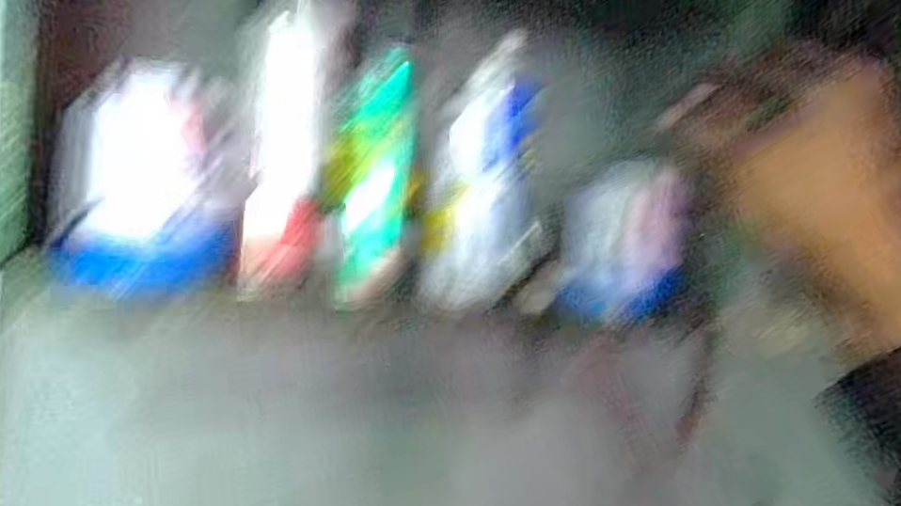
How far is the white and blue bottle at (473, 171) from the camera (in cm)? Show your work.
Edges: (507, 33), (487, 308)
Actual span ≈ 21.5 cm
Span in pixels = √((507 − 487)² + (308 − 33)²) = 276 px
Focal length ≈ 600 px
Depth = focal length × actual span ÷ span in pixels = 600 × 21.5 ÷ 276 = 46.7 cm
